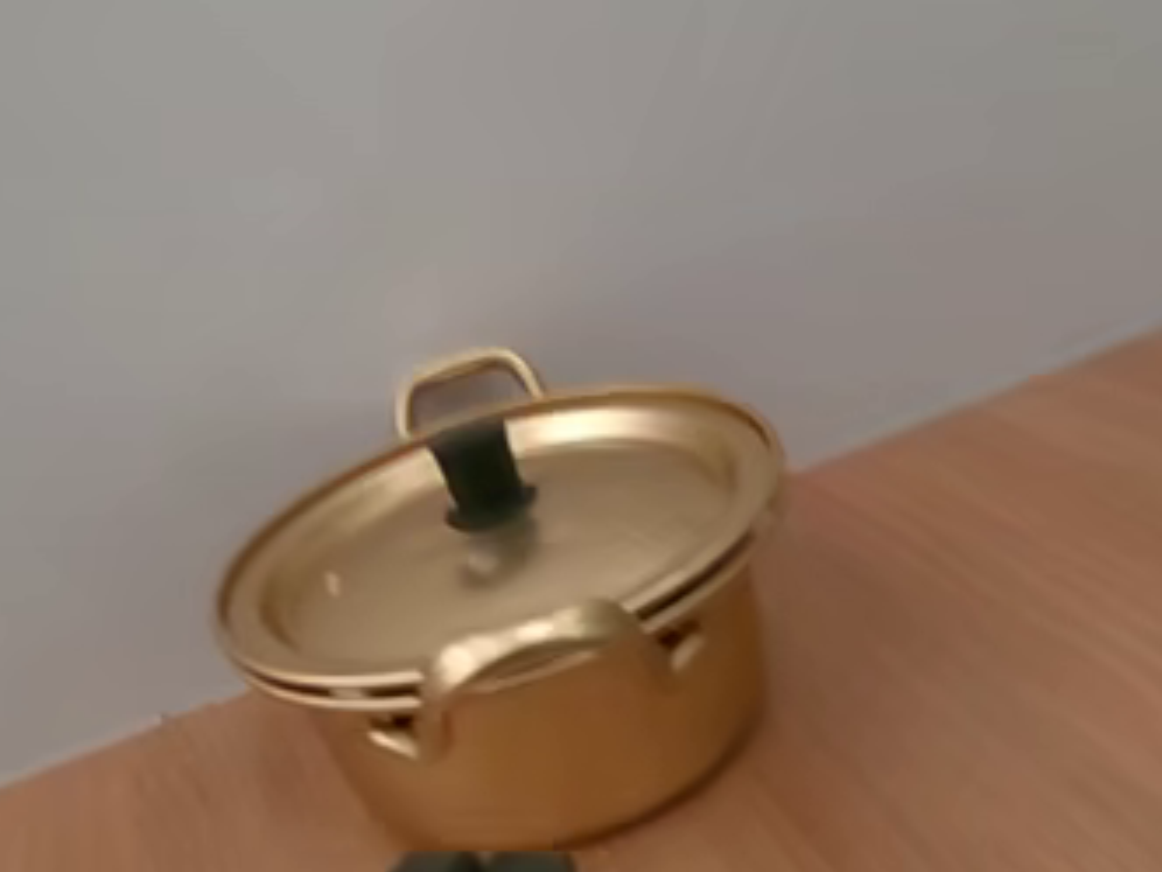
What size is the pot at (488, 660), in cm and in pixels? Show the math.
True size ≈ 16.3 cm
Edge pixels: (354, 782), (733, 404)
Apparent size = √((733 − 354)² + (782 − 404)²) = 535 px
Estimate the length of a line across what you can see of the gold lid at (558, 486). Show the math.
True size ≈ 17.0 cm
Edge pixels: (223, 585), (767, 425)
Apparent size = √((767 − 223)² + (585 − 425)²) = 567 px
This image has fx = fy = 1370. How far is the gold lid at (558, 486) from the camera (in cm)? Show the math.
Depth = focal length × true size / apparent size = 1370 × 17.0 / 567 = 41.1 cm
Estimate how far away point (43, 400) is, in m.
0.443
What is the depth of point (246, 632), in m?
0.375
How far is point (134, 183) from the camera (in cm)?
42.7
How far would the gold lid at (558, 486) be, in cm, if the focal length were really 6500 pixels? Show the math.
Depth = focal length × true size / apparent size = 6500 × 17.0 / 567 = 194.9 cm
